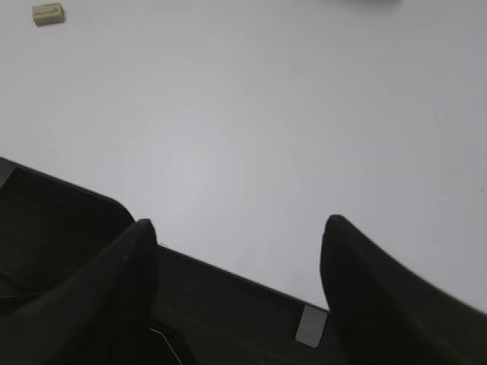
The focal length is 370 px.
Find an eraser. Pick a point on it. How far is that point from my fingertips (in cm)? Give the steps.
Where the fingertips would meet: at (241, 246), depth ≈ 12.1 cm
Eraser: at (48, 12), depth ≈ 42.0 cm
Ahead = object depth − fingertip depth = 42.0 − 12.1 = 29.9 cm
Right of the fingertips ≈ -21.8 cm
Down from the fingertips ≈ -20.0 cm
Total distance = √(ahead² + right² + down²) = √(29.9² + (-21.8)² + (-20.0)²) = 42.1 cm
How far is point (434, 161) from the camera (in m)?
0.36
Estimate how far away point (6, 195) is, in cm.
103.5
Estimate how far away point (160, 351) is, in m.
0.82
